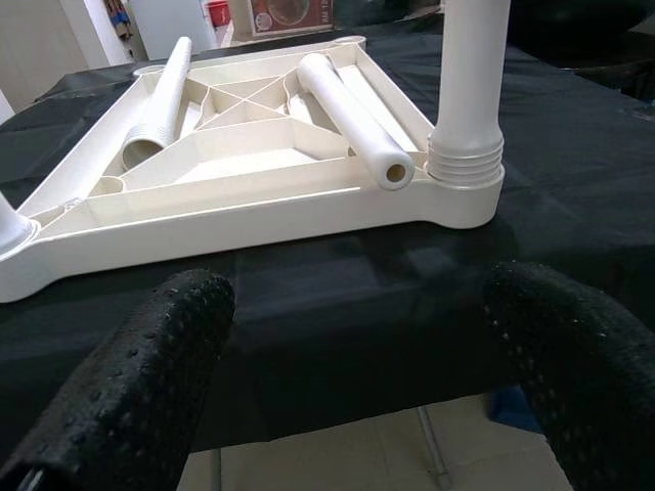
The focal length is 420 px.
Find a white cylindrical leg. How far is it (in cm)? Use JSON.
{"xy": [390, 164], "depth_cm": 24.7}
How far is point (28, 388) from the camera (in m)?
0.269
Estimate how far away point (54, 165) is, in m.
0.481
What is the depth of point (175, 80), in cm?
54.7
